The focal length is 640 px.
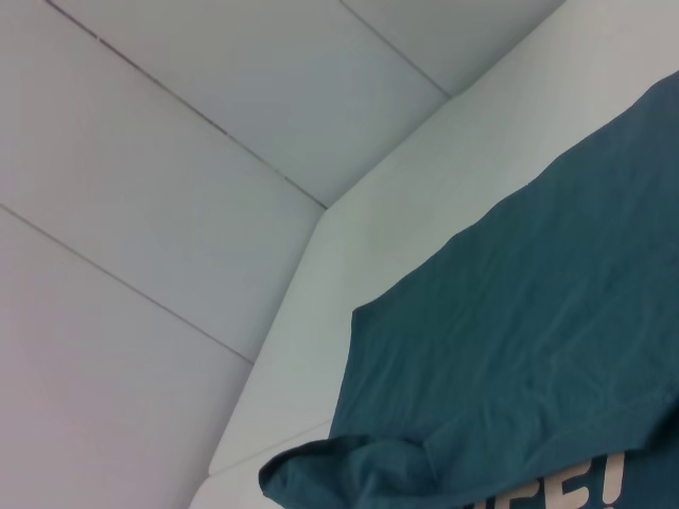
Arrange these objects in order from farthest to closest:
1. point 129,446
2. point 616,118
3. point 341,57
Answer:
point 341,57, point 129,446, point 616,118

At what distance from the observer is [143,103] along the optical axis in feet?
3.757

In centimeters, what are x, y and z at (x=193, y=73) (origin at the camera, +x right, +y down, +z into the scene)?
(-26.6, -32.2, 113.3)

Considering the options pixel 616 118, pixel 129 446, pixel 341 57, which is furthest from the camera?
pixel 341 57

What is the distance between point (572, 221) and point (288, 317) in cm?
61.9

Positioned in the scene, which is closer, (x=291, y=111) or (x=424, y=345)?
(x=424, y=345)

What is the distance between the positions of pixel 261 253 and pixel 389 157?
0.292m

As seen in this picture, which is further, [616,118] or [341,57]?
[341,57]

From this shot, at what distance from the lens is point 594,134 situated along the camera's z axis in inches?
23.43

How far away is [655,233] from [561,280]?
79 mm

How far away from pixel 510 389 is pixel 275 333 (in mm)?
652

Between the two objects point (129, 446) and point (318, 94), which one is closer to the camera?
point (129, 446)

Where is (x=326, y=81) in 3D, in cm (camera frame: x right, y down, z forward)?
(-3.3, -29.9, 109.2)

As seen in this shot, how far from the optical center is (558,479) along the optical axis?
37.3cm

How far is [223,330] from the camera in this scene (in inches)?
42.36

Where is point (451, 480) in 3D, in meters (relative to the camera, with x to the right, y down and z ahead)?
(0.076, 0.161, 0.466)

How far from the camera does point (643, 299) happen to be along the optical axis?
41.6cm

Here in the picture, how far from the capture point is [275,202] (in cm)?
123.8

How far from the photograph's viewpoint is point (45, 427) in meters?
0.872

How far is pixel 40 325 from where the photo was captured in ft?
3.018

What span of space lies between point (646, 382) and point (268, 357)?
0.719 m

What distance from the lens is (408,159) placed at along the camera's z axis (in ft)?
3.424

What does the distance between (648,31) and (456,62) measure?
41.6cm
